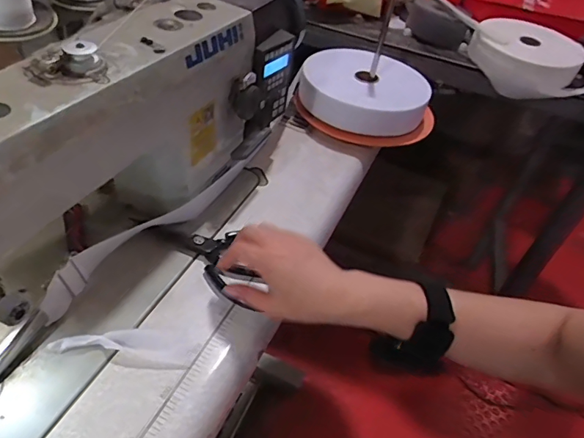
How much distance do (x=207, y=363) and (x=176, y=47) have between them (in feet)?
0.967

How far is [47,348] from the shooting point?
41.3cm

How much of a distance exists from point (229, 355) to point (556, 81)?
2.412 feet

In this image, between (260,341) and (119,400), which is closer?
(119,400)

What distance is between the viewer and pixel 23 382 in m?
0.395

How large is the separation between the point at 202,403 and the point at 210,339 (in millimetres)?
62

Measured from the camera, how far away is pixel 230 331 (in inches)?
18.41

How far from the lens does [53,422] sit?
380mm

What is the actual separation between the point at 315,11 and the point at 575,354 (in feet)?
2.421

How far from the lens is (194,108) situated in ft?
1.556

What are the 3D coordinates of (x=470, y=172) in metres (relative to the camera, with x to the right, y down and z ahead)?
(0.628, -0.162, 1.642)

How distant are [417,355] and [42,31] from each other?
23.84 inches

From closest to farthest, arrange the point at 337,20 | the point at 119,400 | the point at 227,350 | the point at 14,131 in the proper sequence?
the point at 14,131 < the point at 119,400 < the point at 227,350 < the point at 337,20

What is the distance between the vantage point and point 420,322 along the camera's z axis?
0.425 metres

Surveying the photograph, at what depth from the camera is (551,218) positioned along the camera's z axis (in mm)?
1644

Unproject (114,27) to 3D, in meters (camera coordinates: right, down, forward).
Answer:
(-0.162, -0.175, 0.425)

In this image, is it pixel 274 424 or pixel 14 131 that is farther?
pixel 274 424

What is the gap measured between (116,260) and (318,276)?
0.719 feet

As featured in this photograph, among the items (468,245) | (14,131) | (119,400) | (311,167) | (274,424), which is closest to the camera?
(14,131)

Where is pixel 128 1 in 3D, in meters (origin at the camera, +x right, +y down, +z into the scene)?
(-0.206, -0.273, 0.584)

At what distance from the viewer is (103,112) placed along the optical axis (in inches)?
14.32

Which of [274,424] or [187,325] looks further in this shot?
[274,424]

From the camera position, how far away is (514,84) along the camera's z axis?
0.800 m
